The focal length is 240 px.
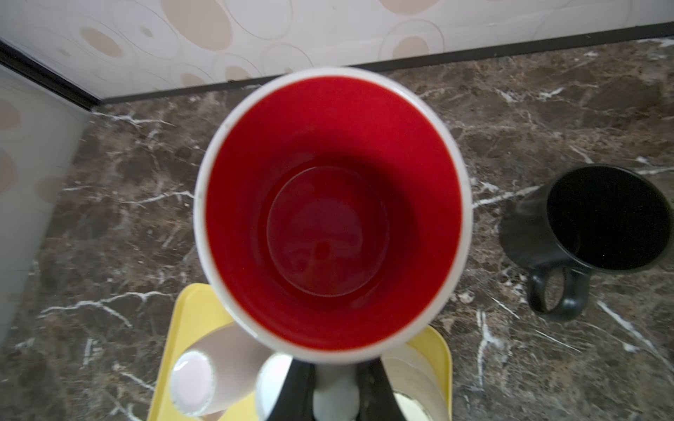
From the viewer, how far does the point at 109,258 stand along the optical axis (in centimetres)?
43.1

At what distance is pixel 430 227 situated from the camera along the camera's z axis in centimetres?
9.1

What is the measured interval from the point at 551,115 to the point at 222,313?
0.511 meters

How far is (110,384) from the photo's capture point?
0.367 m

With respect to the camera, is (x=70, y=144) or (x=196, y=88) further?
(x=70, y=144)

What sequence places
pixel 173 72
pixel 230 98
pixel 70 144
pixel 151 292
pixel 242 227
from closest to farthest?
pixel 242 227 < pixel 151 292 < pixel 230 98 < pixel 173 72 < pixel 70 144

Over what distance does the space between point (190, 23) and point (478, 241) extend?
539 mm

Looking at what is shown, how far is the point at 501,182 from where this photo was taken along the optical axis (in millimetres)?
294

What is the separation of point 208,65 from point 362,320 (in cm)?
55.6

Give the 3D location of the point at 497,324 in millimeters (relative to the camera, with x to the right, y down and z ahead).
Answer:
(178, 120, 260)

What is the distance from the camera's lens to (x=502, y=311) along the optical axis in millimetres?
262

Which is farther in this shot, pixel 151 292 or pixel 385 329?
pixel 151 292

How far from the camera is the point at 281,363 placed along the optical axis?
0.206 metres

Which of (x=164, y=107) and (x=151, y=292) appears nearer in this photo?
(x=151, y=292)

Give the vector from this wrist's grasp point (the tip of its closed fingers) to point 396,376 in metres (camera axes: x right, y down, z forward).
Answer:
(0.051, 0.081, 0.102)

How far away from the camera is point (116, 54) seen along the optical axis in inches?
18.38

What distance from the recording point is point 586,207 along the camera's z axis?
230 millimetres

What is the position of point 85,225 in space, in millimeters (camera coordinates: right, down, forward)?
(-503, 31, 470)

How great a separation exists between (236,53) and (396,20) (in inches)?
11.30

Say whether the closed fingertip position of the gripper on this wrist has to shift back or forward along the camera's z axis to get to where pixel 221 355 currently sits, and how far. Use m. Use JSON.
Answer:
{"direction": "forward", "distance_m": 0.138}

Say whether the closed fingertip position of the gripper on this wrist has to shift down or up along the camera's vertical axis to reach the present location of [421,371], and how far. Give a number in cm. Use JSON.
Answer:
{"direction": "down", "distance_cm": 8.7}

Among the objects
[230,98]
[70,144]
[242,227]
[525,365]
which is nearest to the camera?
[242,227]

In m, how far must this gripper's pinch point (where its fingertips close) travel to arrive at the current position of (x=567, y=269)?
0.218

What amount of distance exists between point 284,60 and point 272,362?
0.451m

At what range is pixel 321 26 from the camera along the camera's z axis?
37.3 centimetres

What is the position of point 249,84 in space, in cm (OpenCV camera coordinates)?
(-16.8, -22.3, 45.3)

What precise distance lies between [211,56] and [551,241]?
56.9 cm
